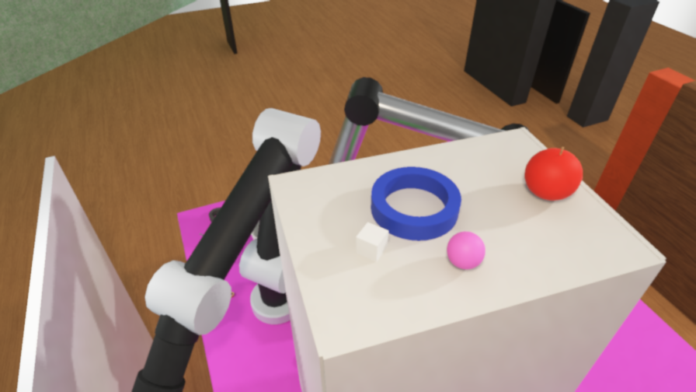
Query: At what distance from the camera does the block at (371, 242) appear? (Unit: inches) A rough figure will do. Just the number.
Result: 19
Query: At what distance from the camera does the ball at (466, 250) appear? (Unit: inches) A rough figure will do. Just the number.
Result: 18
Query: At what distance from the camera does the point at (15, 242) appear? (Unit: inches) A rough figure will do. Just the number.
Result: 94
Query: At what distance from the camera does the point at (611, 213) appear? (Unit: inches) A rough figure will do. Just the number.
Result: 22
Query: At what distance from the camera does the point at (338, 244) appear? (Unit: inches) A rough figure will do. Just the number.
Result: 20
